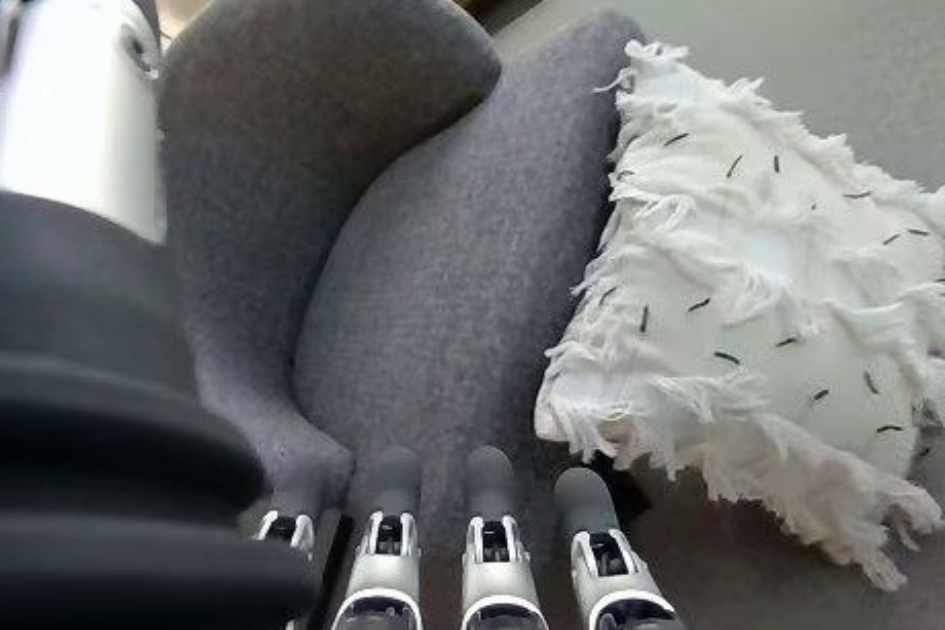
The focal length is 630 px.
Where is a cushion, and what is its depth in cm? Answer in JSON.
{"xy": [765, 337], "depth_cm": 55.1}
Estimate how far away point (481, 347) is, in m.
0.65
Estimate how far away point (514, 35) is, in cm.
177.6
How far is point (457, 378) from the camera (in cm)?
65.5
